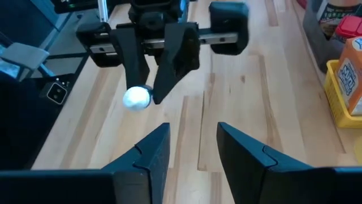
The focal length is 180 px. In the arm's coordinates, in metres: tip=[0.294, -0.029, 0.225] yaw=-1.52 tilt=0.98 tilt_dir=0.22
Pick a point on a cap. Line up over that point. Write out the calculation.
Cap: at (136, 98)
Where the gripper would land: (221, 191)
Error right in the image: about -0.039 m
Error up in the image: about 0.024 m
Image right, in the arm's axes = (cos(yaw), sin(yaw)) = (cos(-1.52), sin(-1.52)) = (0.051, -0.999)
Image up, in the arm's axes = (-sin(yaw), cos(yaw)) = (0.999, 0.051)
Move = error right * image right + error up * image up = -0.039 * (0.051, -0.999) + 0.024 * (0.999, 0.051) = (0.022, 0.040) m
New position = tip + move = (0.294, -0.029) + (0.022, 0.040) = (0.316, 0.011) m
Distance to move = sqrt(0.022^2 + 0.040^2) = 0.046 m
Already lined up (within 0.02 m)? 0.046 >= 0.02, so no
